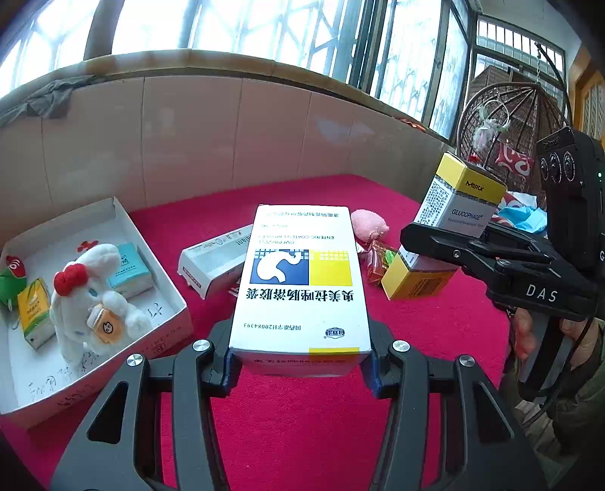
Is the separation between pixel 306,364 and the camera under 5 inches? Answer: Yes
Along the viewing direction, how far away is pixel 102,292? Answer: 5.4 inches
Can you tell how far pixel 294,307 is from the camera? Answer: 3.3 inches
checking depth order, pixel 425,365 or pixel 273,286 nearer the camera? Answer: Pixel 425,365
I need the actual distance from pixel 294,307 to pixel 409,308, not the on-screen one. Answer: 9.9 inches
closest to cam between pixel 409,308 and pixel 195,203? Answer: Pixel 409,308
